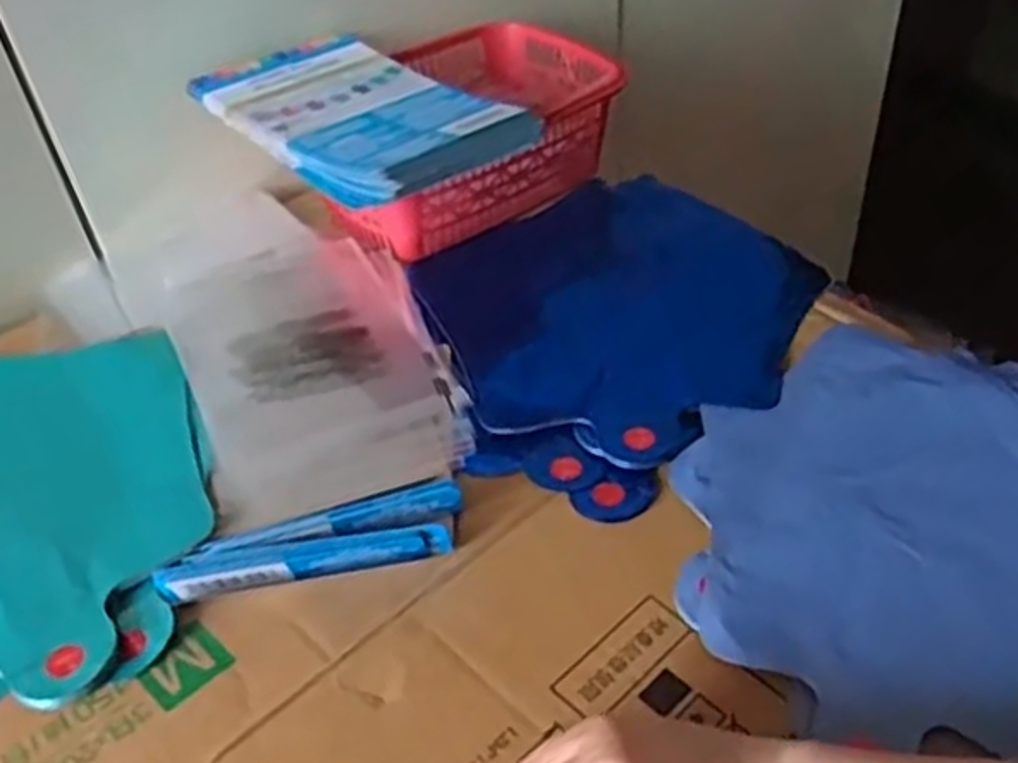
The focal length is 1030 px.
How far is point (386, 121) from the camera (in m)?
0.59
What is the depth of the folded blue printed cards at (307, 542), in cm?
46.8
